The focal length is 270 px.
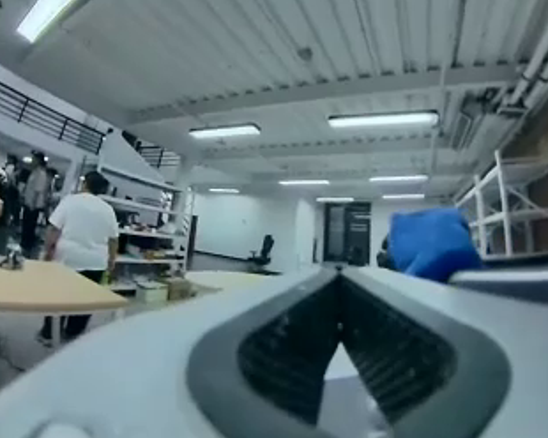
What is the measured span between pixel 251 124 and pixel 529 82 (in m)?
2.964

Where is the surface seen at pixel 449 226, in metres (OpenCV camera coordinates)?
(0.106, 0.010, 0.144)

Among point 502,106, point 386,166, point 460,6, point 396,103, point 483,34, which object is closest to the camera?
point 460,6

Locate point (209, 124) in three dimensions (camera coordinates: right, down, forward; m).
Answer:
(-0.996, -1.353, 3.774)

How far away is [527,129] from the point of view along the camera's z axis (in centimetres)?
202.9

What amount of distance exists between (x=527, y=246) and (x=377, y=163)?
2701 mm

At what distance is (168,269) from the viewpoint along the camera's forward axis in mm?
4875

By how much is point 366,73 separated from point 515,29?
1.432 meters

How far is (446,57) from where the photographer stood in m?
1.608

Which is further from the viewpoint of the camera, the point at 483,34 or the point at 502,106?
the point at 502,106

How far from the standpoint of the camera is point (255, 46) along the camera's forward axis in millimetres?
2046

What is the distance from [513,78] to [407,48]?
107.9 cm

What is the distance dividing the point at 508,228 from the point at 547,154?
3.340 ft

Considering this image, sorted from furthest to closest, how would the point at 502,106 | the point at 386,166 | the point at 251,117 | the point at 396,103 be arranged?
the point at 386,166 > the point at 251,117 > the point at 396,103 > the point at 502,106

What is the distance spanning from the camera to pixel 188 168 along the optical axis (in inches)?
193.62

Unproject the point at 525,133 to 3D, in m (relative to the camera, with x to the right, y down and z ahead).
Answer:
(2.858, -0.789, 2.081)

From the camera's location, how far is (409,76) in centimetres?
204.4

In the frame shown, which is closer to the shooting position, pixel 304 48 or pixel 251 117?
pixel 304 48

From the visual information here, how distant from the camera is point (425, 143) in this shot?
3.415 metres

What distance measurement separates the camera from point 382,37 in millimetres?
1664

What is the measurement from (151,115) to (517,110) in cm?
473.1

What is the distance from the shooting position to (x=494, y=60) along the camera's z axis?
1587 mm
